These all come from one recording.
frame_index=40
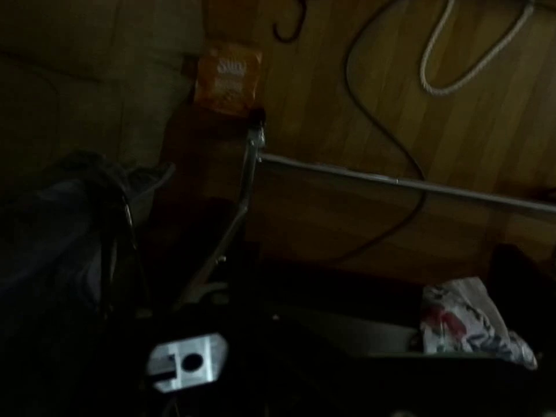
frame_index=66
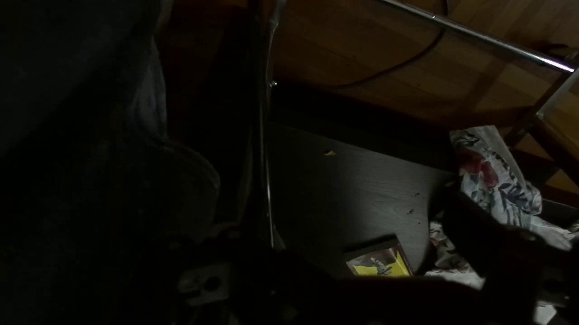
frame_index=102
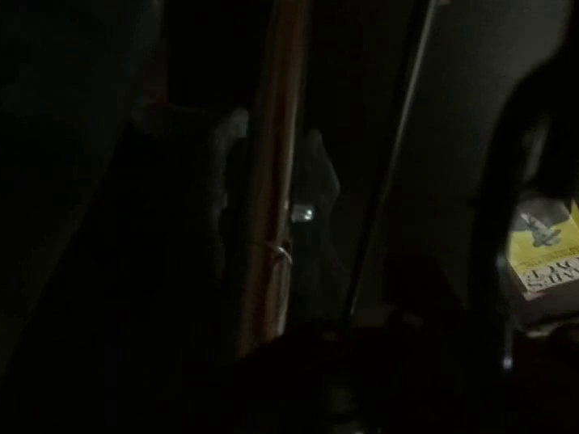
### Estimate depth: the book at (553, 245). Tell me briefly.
In this image, the depth of the book at (553, 245) is roughly 24.7 inches.

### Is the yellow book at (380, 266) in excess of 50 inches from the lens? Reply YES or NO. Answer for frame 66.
NO.

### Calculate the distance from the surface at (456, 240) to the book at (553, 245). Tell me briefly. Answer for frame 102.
The real-world distance between the surface at (456, 240) and the book at (553, 245) is approximately 4.0 inches.

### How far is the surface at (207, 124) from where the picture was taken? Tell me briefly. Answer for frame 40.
The camera sees the surface at (207, 124) at a depth of 37.3 inches.

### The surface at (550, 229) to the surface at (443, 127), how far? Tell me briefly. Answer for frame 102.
The distance from the surface at (550, 229) to the surface at (443, 127) is 6.9 inches.

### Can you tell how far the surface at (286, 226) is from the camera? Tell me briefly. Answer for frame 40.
The camera sees the surface at (286, 226) at a depth of 40.1 inches.

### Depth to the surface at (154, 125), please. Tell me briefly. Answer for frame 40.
The estimated depth of the surface at (154, 125) from the camera is 30.7 inches.

